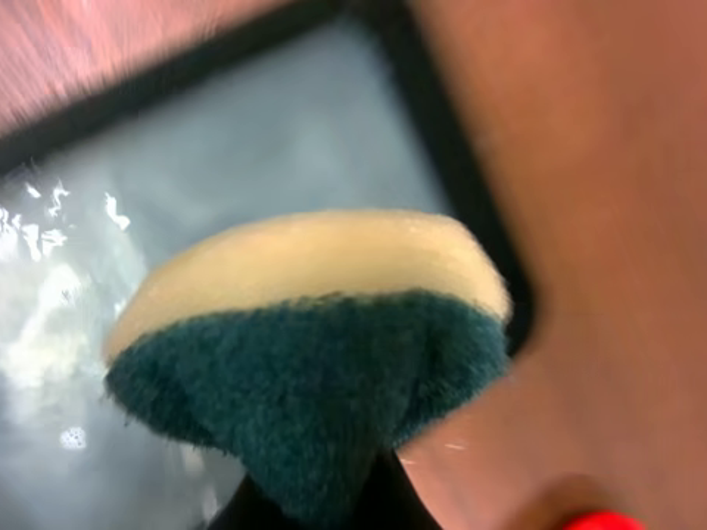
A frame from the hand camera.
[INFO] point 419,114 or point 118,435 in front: point 118,435
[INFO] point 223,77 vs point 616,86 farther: point 616,86
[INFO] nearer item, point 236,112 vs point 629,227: point 236,112
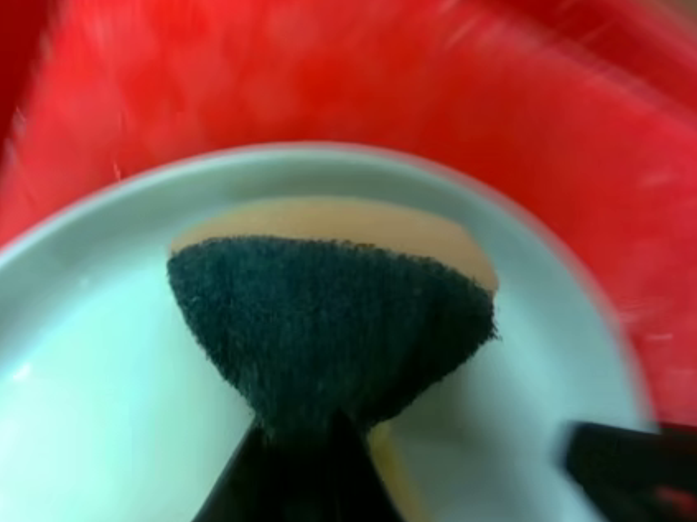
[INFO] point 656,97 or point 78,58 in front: point 78,58
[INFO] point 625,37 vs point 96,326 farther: point 625,37
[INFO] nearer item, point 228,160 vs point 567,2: point 228,160
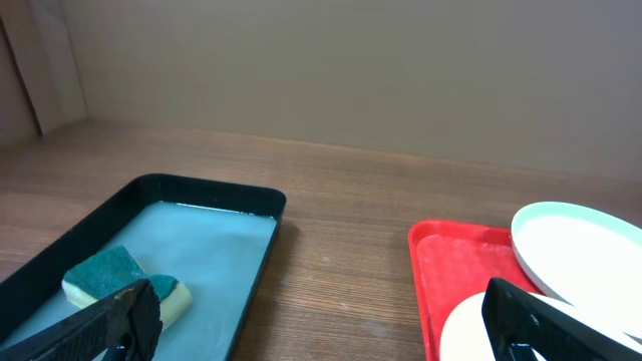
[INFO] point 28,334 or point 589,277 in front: point 28,334
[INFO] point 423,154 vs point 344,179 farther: point 423,154
